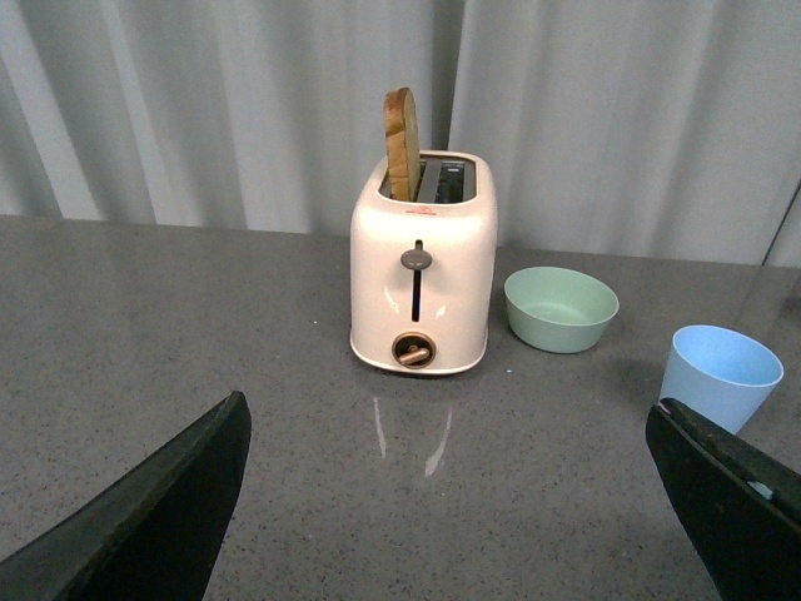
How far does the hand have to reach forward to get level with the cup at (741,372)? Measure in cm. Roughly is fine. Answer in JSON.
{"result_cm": 25}
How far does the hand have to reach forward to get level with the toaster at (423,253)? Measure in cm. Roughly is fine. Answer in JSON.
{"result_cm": 28}
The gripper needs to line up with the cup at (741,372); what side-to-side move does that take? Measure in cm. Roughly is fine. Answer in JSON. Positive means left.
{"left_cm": -28}
